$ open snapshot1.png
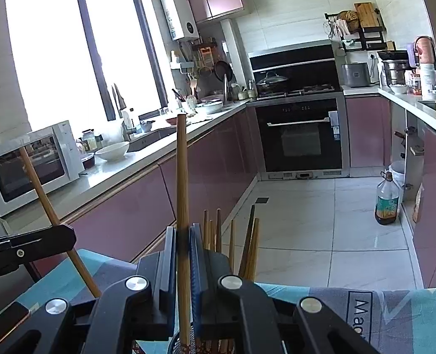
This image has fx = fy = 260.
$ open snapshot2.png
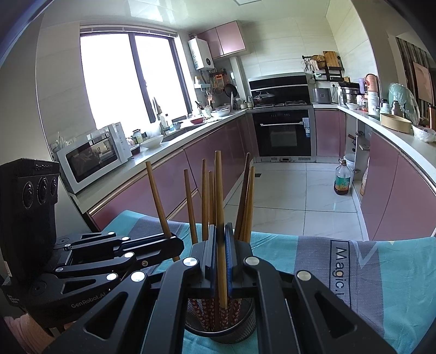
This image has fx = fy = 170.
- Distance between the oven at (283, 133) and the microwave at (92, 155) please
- Looks like 6.9 feet.
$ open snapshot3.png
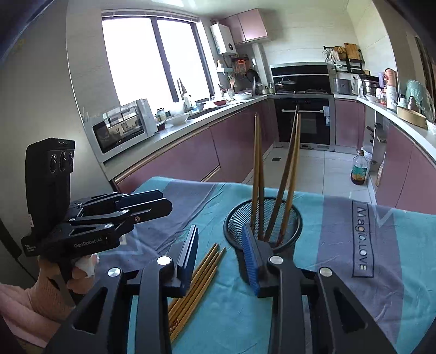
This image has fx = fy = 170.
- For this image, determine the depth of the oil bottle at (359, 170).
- The camera is 3.9 feet from the oil bottle at (359, 170).
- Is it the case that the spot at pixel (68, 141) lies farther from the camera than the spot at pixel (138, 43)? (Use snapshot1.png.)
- nope
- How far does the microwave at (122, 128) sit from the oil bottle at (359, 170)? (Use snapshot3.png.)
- Estimated: 6.3 feet.
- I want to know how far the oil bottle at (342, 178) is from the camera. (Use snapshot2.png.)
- Roughly 4.2 feet.
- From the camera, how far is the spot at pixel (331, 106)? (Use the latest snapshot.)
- The spot at pixel (331, 106) sits about 5.1 feet away.
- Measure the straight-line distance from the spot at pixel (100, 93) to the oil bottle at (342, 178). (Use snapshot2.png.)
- About 7.7 feet apart.
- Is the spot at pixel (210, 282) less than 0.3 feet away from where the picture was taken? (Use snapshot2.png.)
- yep
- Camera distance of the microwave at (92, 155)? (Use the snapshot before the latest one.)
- 2.2 feet, roughly.
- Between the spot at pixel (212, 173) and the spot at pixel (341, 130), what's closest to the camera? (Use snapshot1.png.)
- The spot at pixel (212, 173), it seems.
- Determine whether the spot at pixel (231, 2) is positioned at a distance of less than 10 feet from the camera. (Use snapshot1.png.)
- yep
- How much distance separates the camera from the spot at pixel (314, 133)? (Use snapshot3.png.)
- About 6.3 feet from the camera.
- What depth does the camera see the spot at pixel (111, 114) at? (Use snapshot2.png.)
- Roughly 3.8 feet.
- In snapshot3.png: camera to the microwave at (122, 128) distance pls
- Looks like 2.5 feet.
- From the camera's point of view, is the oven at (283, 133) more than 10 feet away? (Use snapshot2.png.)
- nope
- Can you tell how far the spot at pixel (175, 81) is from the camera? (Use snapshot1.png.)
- Roughly 7.6 feet from the viewpoint.
